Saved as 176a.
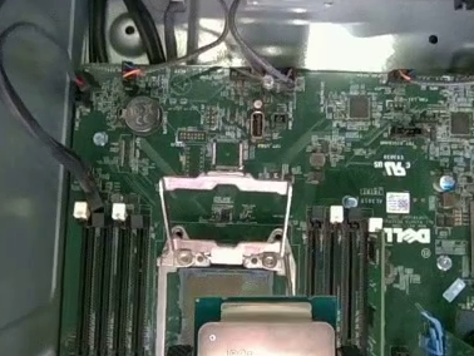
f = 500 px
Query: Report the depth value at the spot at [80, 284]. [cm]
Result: Around 27.5 centimeters
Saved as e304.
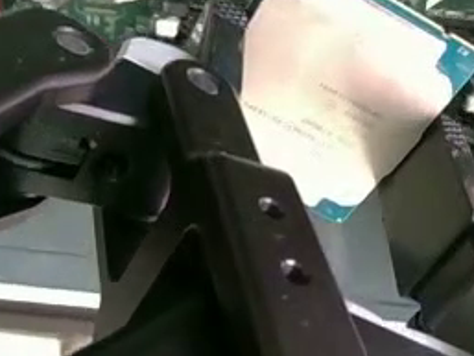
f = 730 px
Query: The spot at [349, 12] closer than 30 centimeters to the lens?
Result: Yes
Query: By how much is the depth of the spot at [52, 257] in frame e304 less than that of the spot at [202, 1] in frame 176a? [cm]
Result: 5.9 centimeters
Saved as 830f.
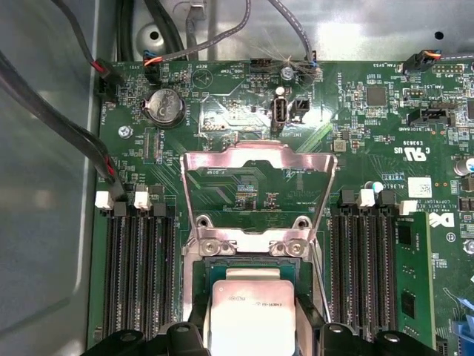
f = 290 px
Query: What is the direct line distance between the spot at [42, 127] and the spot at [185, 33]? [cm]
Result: Around 11.4 centimeters
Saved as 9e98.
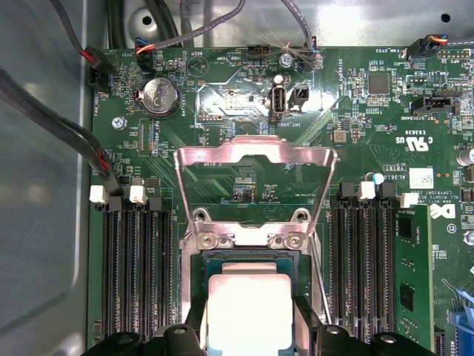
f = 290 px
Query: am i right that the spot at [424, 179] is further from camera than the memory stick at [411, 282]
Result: Yes
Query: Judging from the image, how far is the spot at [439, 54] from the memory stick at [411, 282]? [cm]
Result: Around 12.6 centimeters
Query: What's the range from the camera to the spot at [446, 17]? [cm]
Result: Around 17.8 centimeters
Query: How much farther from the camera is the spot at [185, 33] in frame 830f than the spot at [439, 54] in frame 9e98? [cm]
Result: 3.1 centimeters
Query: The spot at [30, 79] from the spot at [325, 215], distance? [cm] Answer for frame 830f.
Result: Around 15.4 centimeters
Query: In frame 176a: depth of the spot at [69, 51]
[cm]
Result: Around 27.6 centimeters
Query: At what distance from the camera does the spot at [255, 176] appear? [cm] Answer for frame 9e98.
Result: Around 16.3 centimeters
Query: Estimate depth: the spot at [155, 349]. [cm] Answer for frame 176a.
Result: Around 27.7 centimeters
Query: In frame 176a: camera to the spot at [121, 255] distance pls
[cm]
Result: Around 27.6 centimeters
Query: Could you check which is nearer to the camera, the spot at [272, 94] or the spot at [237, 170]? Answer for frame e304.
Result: The spot at [237, 170]
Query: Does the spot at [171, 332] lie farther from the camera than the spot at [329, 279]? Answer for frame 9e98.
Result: No
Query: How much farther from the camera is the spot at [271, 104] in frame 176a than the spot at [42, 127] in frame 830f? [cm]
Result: 15.7 centimeters
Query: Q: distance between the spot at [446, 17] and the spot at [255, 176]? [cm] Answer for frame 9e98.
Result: Around 15.5 centimeters
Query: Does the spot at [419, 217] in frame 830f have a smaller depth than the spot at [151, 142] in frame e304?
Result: No
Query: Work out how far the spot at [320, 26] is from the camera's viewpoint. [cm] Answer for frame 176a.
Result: Around 29.7 centimeters
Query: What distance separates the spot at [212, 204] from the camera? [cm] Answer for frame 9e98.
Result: Around 16.3 centimeters
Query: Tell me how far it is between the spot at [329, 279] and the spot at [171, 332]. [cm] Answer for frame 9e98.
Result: Around 9.1 centimeters
